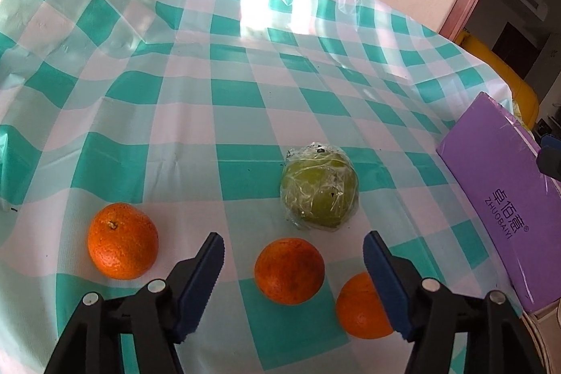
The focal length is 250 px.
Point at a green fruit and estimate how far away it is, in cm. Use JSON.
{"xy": [319, 184], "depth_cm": 16.6}
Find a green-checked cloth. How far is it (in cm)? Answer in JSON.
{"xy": [155, 77], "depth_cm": 23.3}
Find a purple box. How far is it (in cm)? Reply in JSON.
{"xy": [487, 129], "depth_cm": 25.1}
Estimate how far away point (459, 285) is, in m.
0.180
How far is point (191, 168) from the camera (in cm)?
17.4
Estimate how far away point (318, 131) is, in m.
0.259
